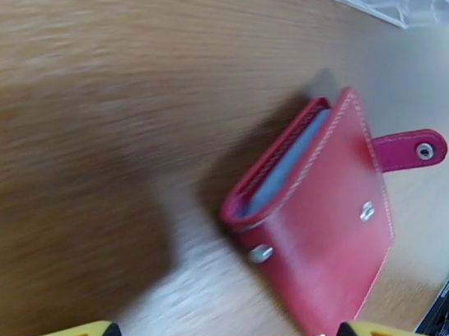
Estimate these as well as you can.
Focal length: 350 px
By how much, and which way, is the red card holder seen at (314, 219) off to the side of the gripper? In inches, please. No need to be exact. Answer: Right: 1 in.
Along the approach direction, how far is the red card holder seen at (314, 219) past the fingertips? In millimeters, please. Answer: 44 mm.
